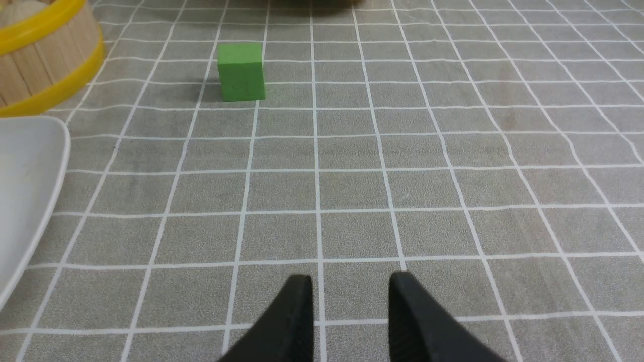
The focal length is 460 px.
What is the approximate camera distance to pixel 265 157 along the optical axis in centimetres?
33.4

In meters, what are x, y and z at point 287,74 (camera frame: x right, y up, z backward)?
(-0.032, 0.103, -0.426)

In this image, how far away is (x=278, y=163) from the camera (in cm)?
32.9

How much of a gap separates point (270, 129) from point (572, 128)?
0.243 meters

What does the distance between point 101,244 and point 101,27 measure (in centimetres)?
31.1

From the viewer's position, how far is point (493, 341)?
0.749 feet

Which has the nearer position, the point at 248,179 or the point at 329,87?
the point at 248,179

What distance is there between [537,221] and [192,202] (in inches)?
8.70

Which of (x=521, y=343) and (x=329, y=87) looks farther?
(x=329, y=87)

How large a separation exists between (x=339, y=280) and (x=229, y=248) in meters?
0.068

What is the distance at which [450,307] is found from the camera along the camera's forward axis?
24.1 centimetres

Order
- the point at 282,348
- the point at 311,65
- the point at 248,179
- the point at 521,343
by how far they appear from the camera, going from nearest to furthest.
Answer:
the point at 282,348 < the point at 521,343 < the point at 248,179 < the point at 311,65

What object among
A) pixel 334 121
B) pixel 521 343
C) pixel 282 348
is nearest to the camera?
pixel 282 348

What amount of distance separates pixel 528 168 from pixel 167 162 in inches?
10.21

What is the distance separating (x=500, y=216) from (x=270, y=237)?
147mm

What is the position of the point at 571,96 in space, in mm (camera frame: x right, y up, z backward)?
(222, 79, -408)

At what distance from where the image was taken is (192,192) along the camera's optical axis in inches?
11.98

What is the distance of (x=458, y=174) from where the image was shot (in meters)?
0.324

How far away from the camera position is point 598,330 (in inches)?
9.21

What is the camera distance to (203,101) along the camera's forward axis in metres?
0.387

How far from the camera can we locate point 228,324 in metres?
0.232

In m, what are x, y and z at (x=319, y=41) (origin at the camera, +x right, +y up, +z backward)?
(-0.003, 0.150, -0.479)

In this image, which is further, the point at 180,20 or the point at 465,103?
the point at 180,20
